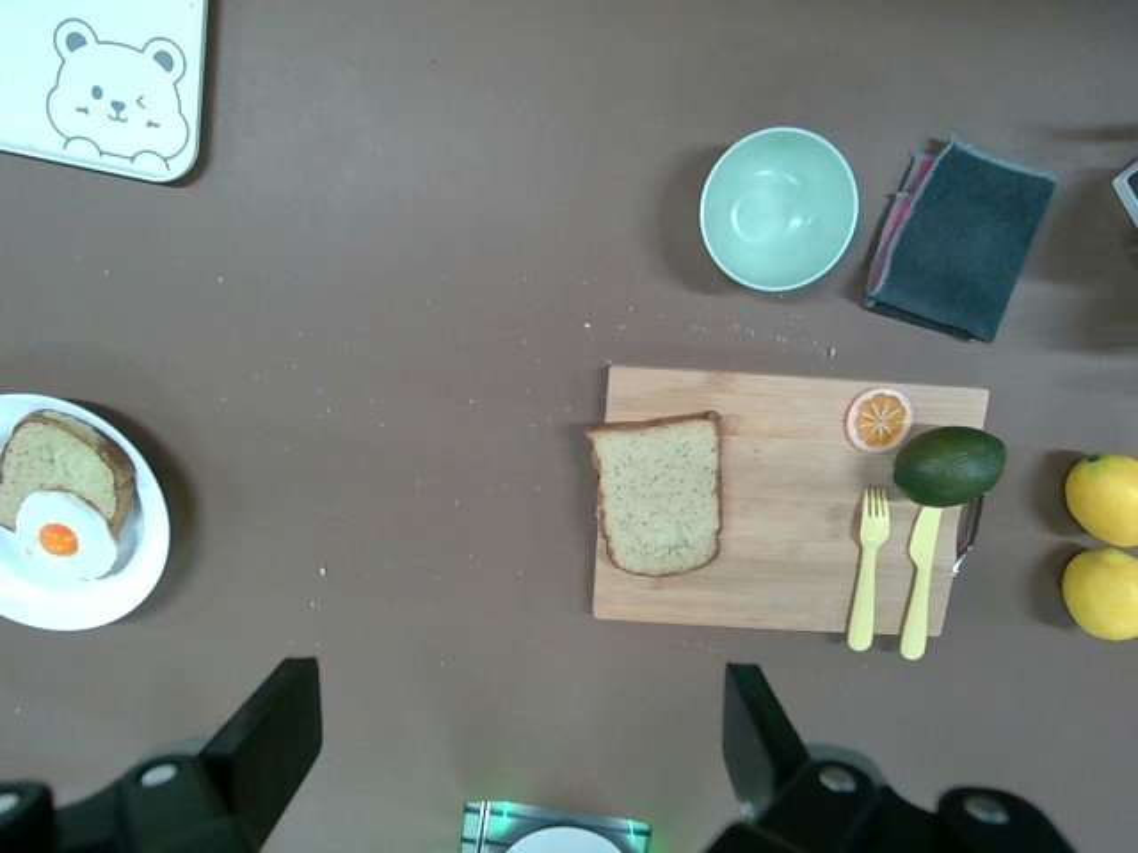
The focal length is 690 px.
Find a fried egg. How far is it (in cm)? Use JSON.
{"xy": [64, 537], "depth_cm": 61.1}
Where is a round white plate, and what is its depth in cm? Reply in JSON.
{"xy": [32, 599], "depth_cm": 64.2}
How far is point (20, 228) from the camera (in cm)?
58.6
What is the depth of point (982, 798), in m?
0.10
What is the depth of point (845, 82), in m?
0.55
